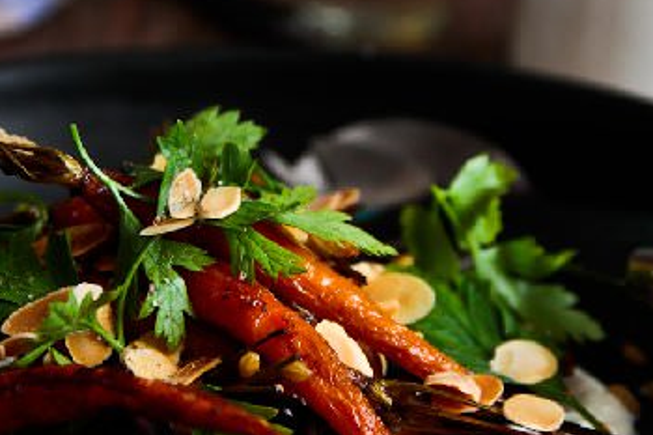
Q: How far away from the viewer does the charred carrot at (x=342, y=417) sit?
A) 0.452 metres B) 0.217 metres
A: A
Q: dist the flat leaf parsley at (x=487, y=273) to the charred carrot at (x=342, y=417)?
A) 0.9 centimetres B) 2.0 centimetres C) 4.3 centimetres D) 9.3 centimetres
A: D
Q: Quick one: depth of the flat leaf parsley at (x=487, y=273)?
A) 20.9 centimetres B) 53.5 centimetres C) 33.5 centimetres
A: B
